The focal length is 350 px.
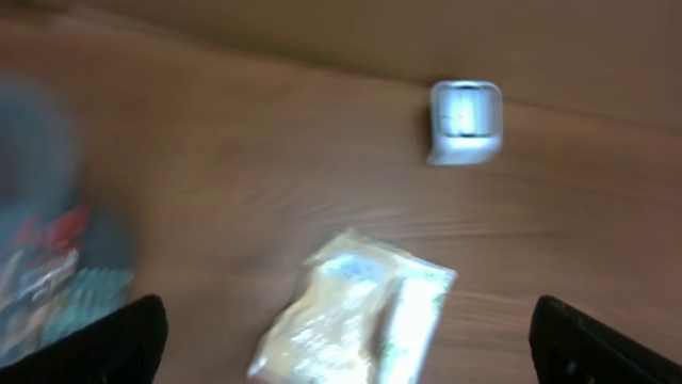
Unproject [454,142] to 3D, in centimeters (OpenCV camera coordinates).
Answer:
(18.2, -8.3, 56.1)

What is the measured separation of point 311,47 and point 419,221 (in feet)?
1.139

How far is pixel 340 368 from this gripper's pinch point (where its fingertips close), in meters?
0.414

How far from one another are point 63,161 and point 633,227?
978 mm

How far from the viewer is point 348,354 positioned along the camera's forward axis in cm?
46.4

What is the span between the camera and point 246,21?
0.551 metres

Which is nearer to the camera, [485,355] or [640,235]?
[485,355]

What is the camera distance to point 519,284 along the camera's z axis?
570 millimetres

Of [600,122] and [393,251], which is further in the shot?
[600,122]

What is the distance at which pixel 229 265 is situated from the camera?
500 mm

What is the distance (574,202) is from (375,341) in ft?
1.514

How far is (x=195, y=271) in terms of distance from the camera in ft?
1.606

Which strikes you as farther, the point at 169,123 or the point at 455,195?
the point at 455,195

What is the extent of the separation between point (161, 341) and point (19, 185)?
0.568m

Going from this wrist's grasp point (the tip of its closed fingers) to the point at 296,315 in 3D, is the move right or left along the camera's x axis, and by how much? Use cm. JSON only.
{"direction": "left", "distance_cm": 5.9}

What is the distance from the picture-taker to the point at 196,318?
47.1 centimetres

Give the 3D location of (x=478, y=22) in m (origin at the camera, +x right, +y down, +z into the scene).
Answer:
(0.209, -0.261, 0.526)

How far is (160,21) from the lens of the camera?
565 millimetres

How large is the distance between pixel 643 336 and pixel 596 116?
42.6 centimetres

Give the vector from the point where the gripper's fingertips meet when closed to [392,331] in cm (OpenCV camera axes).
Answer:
(7.1, 15.7, 38.3)

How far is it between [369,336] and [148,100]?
1.650 feet

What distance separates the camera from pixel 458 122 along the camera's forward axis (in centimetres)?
56.5

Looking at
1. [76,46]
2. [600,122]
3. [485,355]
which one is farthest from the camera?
[600,122]

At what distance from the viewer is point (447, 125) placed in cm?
56.0

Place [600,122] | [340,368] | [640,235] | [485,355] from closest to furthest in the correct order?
1. [340,368]
2. [485,355]
3. [640,235]
4. [600,122]

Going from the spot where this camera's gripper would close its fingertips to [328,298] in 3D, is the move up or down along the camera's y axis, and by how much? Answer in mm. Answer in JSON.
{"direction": "down", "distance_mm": 112}

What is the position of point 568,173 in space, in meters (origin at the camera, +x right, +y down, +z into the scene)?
(0.435, -0.039, 0.660)
